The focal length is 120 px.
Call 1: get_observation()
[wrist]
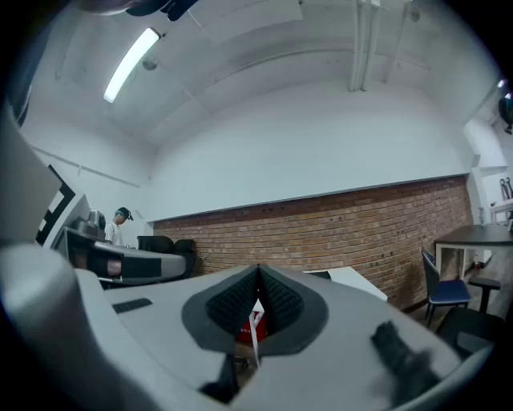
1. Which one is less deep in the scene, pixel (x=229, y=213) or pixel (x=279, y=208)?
Pixel (x=279, y=208)
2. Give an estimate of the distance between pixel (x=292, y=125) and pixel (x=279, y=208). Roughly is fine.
0.9 meters
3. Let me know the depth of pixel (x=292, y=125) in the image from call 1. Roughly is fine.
1.2 meters
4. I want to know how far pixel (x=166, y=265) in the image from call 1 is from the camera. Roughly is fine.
0.1 meters
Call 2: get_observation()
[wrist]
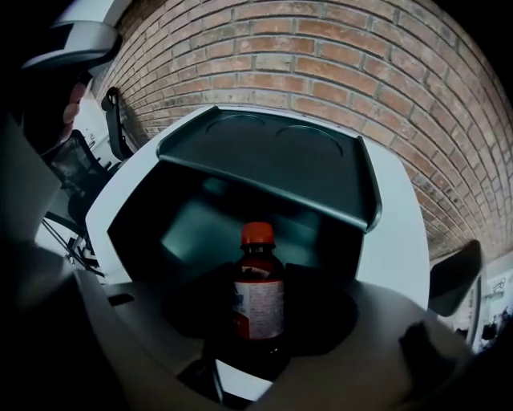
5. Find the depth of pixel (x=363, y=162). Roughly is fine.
0.1 meters
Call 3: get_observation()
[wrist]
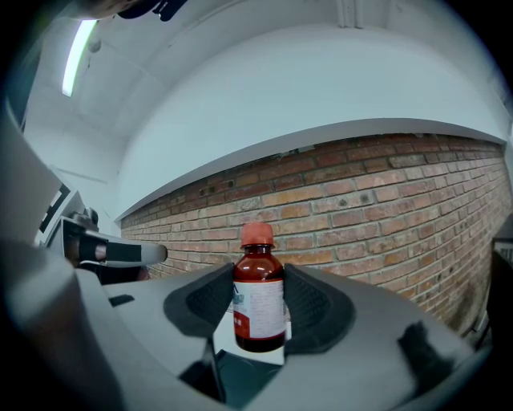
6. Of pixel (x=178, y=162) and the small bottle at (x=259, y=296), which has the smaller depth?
The small bottle at (x=259, y=296)
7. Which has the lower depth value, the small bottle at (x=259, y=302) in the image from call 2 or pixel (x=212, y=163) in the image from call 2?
The small bottle at (x=259, y=302) in the image from call 2
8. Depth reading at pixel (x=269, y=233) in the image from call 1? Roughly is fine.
1.2 meters
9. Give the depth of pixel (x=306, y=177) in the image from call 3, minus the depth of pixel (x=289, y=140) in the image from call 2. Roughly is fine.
0.3 meters
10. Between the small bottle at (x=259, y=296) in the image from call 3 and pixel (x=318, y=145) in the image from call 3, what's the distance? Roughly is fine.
0.5 meters
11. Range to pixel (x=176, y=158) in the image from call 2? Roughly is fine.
0.1 meters
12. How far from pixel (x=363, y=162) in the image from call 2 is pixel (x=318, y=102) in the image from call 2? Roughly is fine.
0.3 meters
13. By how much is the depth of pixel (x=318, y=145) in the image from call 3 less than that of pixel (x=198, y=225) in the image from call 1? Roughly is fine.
1.1 meters
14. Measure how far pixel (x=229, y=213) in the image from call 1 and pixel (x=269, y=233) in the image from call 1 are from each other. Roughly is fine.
0.5 meters
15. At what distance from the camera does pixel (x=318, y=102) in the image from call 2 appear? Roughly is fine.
0.3 meters
